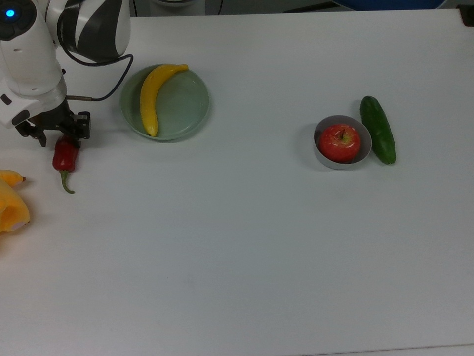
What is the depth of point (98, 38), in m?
0.660
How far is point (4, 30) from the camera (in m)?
0.593
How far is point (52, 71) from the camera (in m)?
0.689
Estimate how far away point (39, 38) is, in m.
0.618
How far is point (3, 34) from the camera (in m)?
0.594
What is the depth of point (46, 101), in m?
0.720
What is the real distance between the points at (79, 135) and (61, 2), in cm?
28.7
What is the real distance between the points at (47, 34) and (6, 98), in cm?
14.2
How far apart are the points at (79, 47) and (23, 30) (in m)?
0.098
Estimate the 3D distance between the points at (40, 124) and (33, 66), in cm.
16.5
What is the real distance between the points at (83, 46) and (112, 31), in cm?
5.3
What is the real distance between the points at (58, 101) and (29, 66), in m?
0.108
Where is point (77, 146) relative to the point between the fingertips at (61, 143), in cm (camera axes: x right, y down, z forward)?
3.6, 0.7, -0.7
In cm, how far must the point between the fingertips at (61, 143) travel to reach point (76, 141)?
4.6
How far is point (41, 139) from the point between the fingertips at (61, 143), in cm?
4.6
